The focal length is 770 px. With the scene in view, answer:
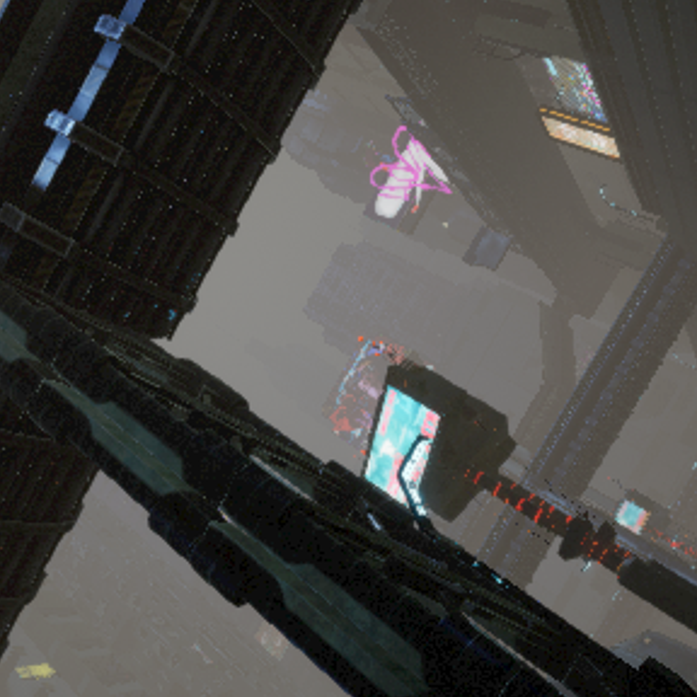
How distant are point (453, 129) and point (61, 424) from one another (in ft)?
113

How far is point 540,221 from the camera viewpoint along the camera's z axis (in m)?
51.6

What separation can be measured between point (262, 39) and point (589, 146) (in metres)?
27.7

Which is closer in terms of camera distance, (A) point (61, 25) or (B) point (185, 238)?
(A) point (61, 25)

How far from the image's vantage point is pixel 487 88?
39730 mm

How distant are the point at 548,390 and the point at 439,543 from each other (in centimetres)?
5466

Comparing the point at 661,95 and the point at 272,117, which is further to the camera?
the point at 661,95

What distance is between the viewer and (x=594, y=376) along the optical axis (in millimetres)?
36722

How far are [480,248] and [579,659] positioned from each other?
4726cm

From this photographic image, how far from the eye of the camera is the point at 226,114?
10.6 m

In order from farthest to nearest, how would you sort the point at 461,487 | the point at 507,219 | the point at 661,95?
the point at 507,219
the point at 661,95
the point at 461,487

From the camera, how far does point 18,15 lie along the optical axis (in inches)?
389

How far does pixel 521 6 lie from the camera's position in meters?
31.4

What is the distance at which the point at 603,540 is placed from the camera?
16204mm

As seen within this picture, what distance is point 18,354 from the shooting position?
358 inches

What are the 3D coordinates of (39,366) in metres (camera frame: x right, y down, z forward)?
(-3.72, 0.23, 9.12)

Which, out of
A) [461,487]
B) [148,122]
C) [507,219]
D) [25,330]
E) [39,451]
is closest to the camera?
[25,330]

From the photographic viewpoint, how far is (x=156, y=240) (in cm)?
1069

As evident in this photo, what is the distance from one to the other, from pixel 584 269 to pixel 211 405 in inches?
2202

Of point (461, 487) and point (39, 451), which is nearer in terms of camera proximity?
point (39, 451)

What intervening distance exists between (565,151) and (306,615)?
77.7m

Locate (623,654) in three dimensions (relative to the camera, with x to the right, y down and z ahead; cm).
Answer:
(914, 1030, 2604)

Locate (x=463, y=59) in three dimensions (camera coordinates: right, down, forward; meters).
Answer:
(5.27, -13.49, 37.05)
